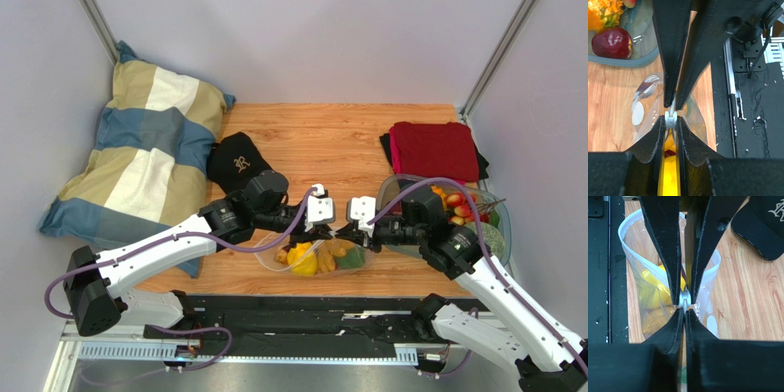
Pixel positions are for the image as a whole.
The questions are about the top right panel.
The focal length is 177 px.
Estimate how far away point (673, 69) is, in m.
0.115
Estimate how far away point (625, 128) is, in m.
0.383
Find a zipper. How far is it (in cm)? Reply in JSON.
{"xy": [671, 119], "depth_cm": 13.8}
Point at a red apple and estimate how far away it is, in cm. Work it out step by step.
Location: (612, 42)
Edges: (591, 40), (632, 44)
Span in pixels = √((632 − 591)² + (44 − 40)²) = 41 px
Actual span ≈ 8.6 cm
Depth = focal length × actual span ÷ span in pixels = 177 × 8.6 ÷ 41 = 37.1 cm
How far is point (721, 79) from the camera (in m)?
0.408
